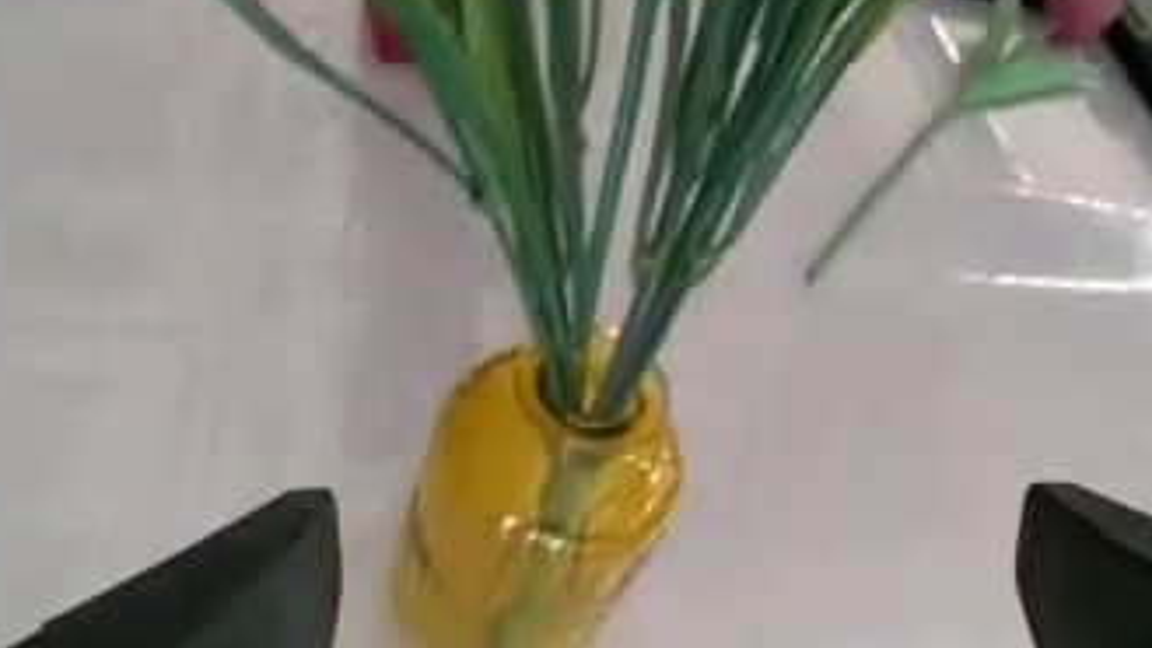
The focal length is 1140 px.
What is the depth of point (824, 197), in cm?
48.8
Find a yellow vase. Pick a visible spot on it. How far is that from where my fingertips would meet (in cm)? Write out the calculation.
Where the fingertips would meet: pixel (675, 544), depth ≈ 10.9 cm
Yellow vase: pixel (540, 506), depth ≈ 25.4 cm
Forward = object depth - fingertip depth = 25.4 - 10.9 = 14.5 cm
Right of the fingertips ≈ -1.6 cm
Down from the fingertips ≈ 1.6 cm
Straight-line distance = sqrt(forward^2 + right^2 + down^2) = sqrt(14.5^2 + (-1.6)^2 + 1.6^2) = 14.7 cm
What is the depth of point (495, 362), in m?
0.270
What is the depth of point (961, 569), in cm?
37.8
